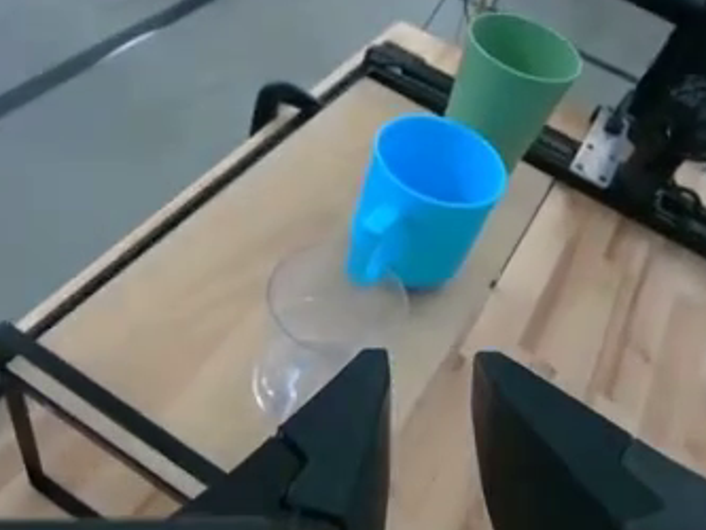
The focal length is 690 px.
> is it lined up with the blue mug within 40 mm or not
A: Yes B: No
B
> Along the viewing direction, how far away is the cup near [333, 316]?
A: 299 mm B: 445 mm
B
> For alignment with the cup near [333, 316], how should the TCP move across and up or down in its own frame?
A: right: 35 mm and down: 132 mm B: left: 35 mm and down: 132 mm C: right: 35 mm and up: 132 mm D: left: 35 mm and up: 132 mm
B
